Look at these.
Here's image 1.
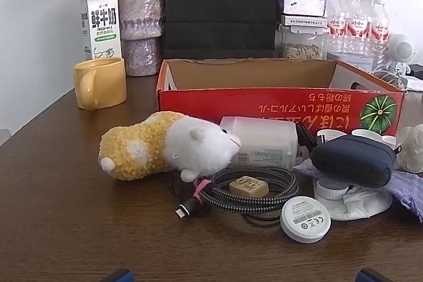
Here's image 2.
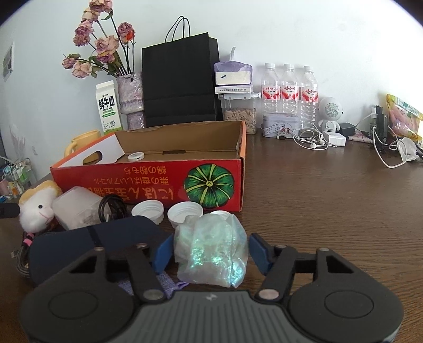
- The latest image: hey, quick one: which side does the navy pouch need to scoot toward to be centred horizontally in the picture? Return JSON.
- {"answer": "right"}
